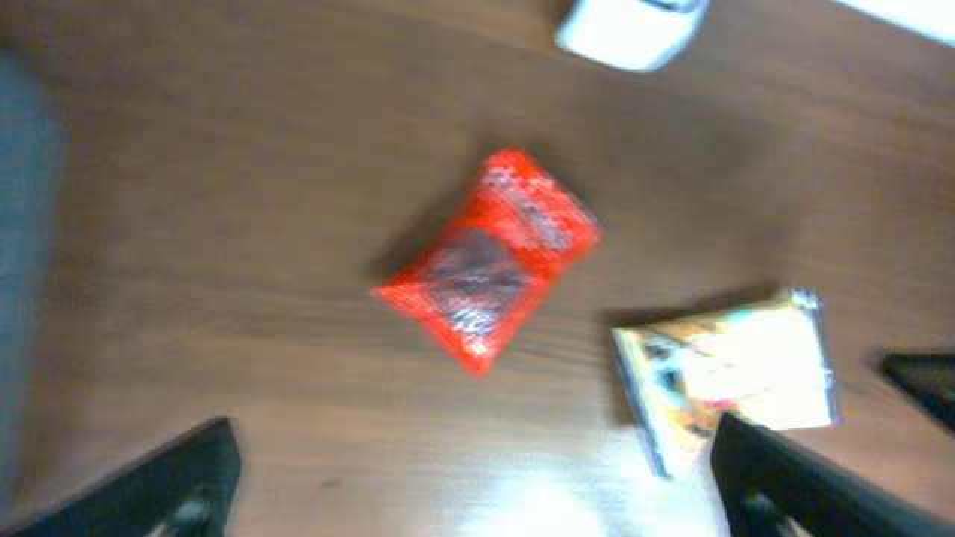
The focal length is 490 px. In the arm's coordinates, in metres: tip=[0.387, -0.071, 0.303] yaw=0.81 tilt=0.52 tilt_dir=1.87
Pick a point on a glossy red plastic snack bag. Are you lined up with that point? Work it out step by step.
Glossy red plastic snack bag: pixel (523, 230)
Where the gripper would land: (374, 306)
Gap right in the image ~ 0.118 m
Gap up in the image ~ 0.064 m
Image right, in the arm's axes = (cos(yaw), sin(yaw)) = (cos(0.81), sin(0.81)) = (0.689, 0.724)
Image up, in the arm's axes = (-sin(yaw), cos(yaw)) = (-0.724, 0.689)
Move = gap right * image right + gap up * image up = 0.118 * (0.689, 0.724) + 0.064 * (-0.724, 0.689) = (0.035, 0.130) m
Target = tip + move = (0.387, -0.071) + (0.035, 0.130) = (0.422, 0.059) m
Length of the move = sqrt(0.035**2 + 0.130**2) = 0.135 m
Lined up (within 0.02 m)? 0.135 >= 0.02, so no
